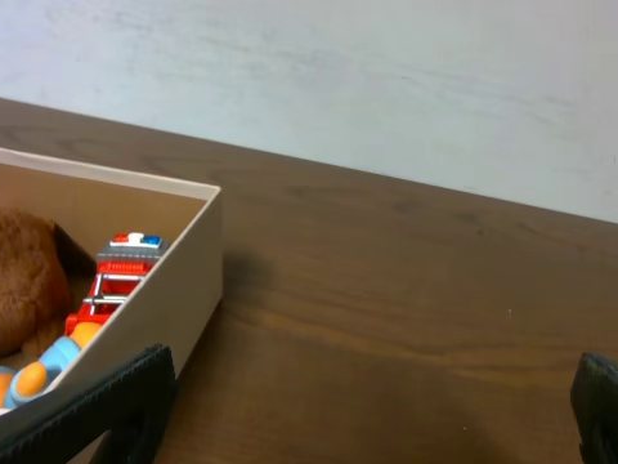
Prompt: How far ahead of your fingertips is the plush near column 4, row 284, counting only the way the gripper faces? In cm, please. A rough figure will do. Return JSON.
Response: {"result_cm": 13}

Prompt: Do we move right or left to line up with the plush near column 4, row 284? Return JSON.
Response: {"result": "left"}

Prompt: find the forward offset of the truck near column 120, row 272 from the fingertips along the tool axis
In cm, please. A rough figure will do. Return JSON.
Response: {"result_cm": 15}

